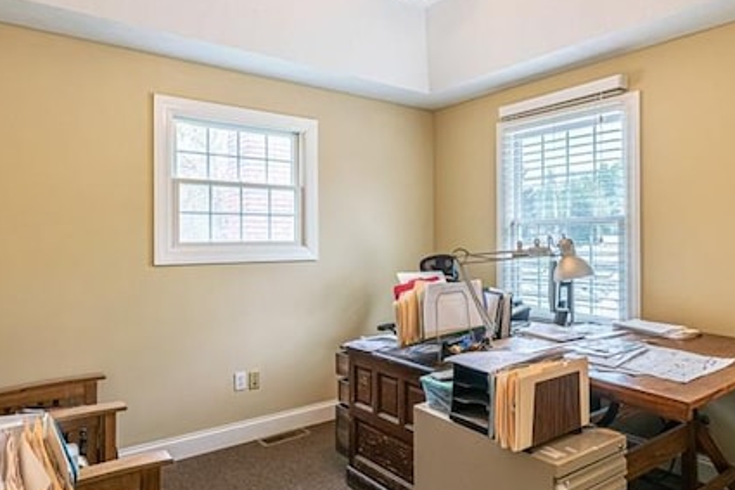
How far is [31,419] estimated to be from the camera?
114 cm

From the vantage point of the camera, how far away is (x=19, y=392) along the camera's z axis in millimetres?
2453

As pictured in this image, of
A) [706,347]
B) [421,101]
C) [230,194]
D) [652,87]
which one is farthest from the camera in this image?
[421,101]

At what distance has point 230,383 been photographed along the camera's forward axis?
3.40 m

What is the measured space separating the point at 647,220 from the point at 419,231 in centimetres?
186

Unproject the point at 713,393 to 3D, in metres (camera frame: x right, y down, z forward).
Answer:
(1.16, 0.50, 1.59)

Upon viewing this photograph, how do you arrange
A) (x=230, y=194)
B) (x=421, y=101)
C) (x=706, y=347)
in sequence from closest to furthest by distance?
(x=706, y=347) < (x=230, y=194) < (x=421, y=101)

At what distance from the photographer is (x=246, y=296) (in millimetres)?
3486

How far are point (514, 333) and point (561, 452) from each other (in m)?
1.24

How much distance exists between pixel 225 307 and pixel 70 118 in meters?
1.37

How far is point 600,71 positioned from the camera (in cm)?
316

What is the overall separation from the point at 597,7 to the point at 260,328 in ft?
9.31

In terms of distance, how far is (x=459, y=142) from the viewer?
165 inches

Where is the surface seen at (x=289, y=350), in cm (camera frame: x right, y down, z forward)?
(-55, 76, 365)

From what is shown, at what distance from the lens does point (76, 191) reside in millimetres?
2956

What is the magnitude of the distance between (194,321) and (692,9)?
327 centimetres

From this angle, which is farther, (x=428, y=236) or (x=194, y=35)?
(x=428, y=236)

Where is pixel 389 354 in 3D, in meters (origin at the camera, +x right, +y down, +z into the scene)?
(0.12, 0.54, 2.47)

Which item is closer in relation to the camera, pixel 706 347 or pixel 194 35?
pixel 706 347

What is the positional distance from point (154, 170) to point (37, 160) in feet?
1.87

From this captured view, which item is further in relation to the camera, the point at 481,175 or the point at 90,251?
the point at 481,175

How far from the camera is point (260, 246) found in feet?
11.6

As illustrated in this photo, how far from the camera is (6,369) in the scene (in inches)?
108
